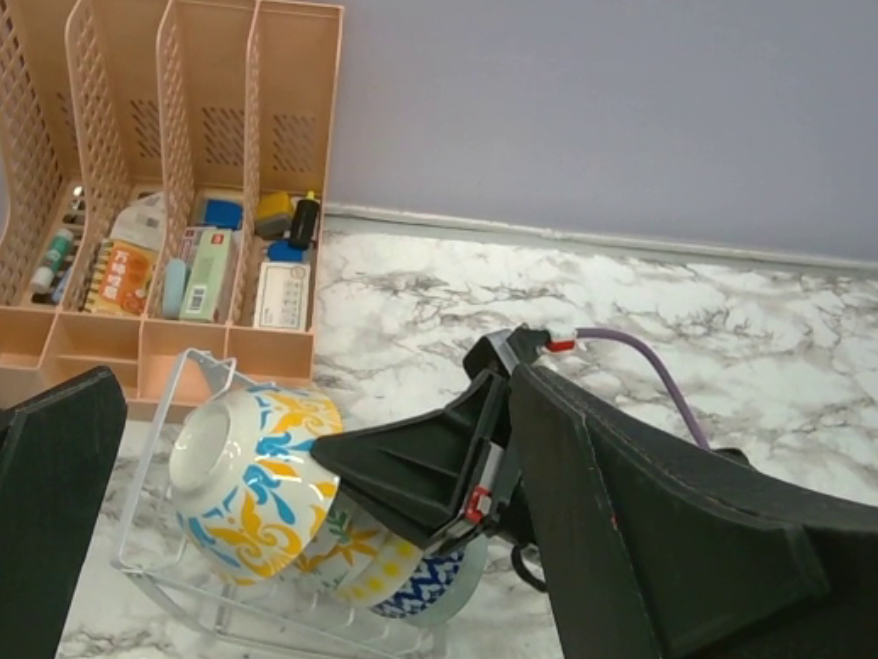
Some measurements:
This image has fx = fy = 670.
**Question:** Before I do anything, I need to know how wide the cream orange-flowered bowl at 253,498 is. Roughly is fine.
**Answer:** 94mm

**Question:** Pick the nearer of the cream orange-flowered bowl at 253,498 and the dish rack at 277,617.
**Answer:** The cream orange-flowered bowl

